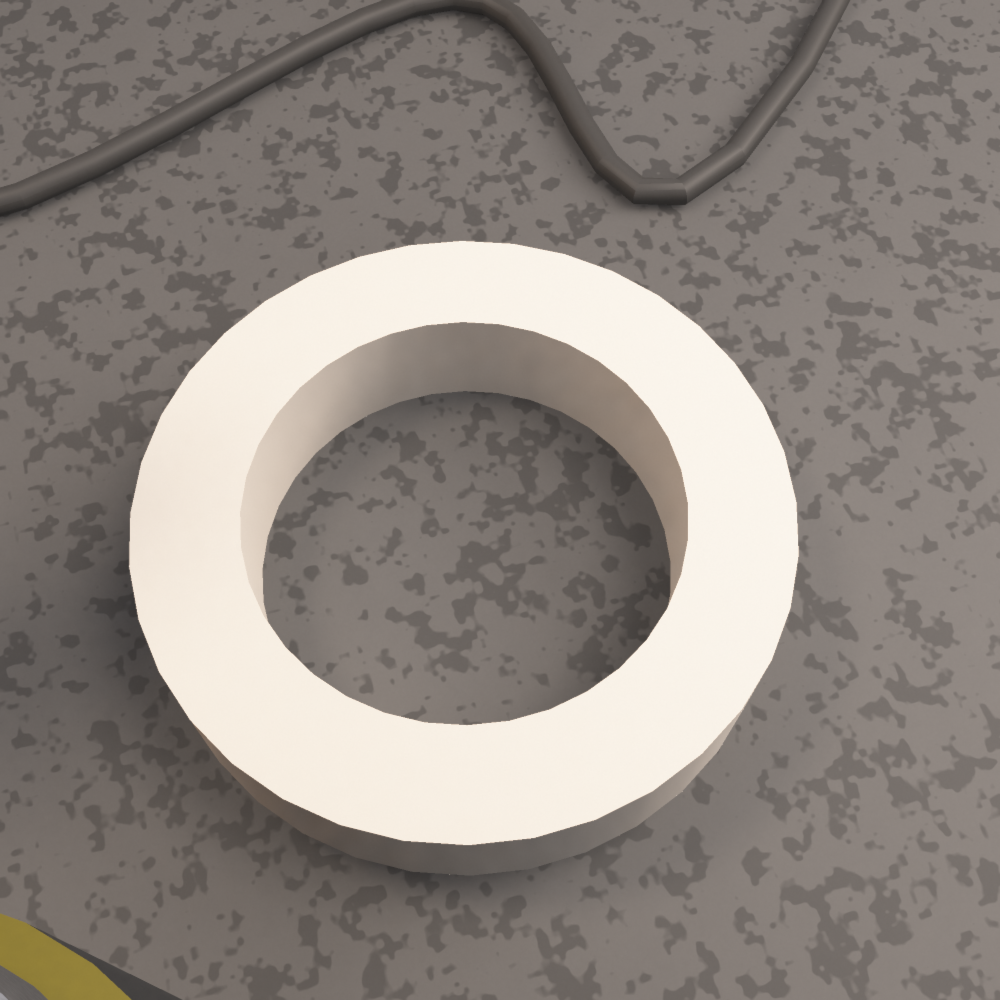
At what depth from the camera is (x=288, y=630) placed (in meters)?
0.234

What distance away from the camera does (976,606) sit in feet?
0.777

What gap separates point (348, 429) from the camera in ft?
0.829

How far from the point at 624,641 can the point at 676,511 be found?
0.084ft

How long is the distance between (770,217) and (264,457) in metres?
0.123

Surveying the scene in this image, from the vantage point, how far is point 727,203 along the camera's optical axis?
279mm

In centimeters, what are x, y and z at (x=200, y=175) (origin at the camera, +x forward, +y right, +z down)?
(28.1, -6.5, -7.1)

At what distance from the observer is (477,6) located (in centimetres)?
30.0

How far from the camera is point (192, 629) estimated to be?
20.8 cm

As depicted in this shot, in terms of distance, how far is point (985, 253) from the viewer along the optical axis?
273 mm

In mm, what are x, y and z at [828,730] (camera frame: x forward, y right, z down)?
(226, 58, 40)

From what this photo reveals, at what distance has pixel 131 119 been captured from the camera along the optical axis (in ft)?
0.946

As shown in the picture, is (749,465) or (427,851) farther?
(749,465)

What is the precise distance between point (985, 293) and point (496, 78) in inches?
4.66

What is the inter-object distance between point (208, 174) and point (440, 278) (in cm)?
7.4

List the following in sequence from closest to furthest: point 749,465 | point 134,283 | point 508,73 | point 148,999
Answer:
point 148,999
point 749,465
point 134,283
point 508,73

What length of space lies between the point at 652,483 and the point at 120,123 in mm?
147

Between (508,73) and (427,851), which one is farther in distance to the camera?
(508,73)

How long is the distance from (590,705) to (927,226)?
0.461 feet

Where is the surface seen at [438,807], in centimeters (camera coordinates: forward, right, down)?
(19.5, -0.9, 4.7)

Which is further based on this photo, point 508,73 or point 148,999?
point 508,73

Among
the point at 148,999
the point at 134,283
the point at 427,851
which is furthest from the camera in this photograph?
the point at 134,283

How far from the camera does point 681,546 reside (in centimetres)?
22.5
